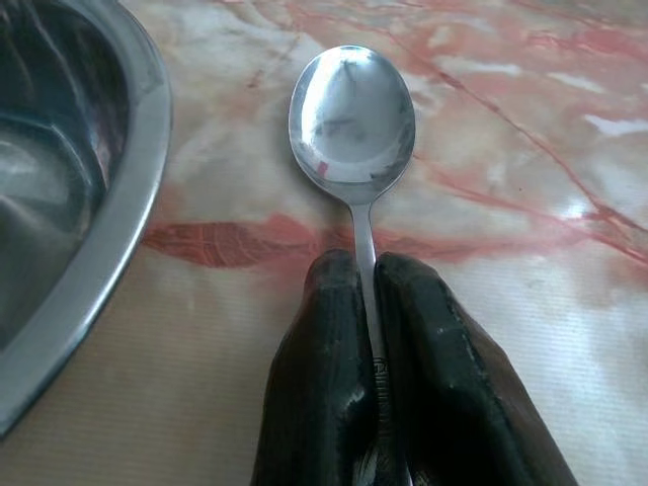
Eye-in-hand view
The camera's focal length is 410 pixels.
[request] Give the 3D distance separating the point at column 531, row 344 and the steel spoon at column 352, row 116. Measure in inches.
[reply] 3.3 in
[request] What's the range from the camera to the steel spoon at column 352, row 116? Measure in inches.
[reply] 5.3 in
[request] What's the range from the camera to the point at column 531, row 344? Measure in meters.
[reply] 0.104 m
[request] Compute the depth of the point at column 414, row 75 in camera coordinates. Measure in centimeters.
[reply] 17.0 cm
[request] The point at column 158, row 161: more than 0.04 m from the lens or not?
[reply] yep
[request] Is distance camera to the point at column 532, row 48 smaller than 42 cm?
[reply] yep
